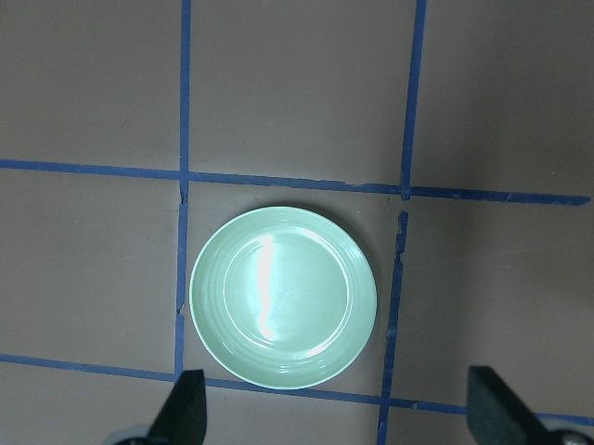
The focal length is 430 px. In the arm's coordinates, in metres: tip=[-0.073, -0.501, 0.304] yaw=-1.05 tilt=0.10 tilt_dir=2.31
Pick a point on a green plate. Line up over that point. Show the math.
Green plate: at (283, 298)
Where the gripper would land: (340, 240)
Offset right in the picture ≈ -0.064 m
Offset up in the picture ≈ -0.067 m
Picture right, in the arm's axes = (cos(yaw), sin(yaw)) = (cos(-1.05), sin(-1.05)) = (0.498, -0.867)
Picture up, in the arm's axes = (-sin(yaw), cos(yaw)) = (0.867, 0.498)
Move = offset right · picture right + offset up · picture up = -0.064 · (0.498, -0.867) + (-0.067) · (0.867, 0.498) = (-0.090, 0.022) m
Goal = tip + move = (-0.073, -0.501) + (-0.090, 0.022) = (-0.163, -0.479) m
Length of the move = √((-0.090)² + 0.022²) = 0.093 m
Lined up before the move (within 0.02 m)? 0.093 ≥ 0.02, so no
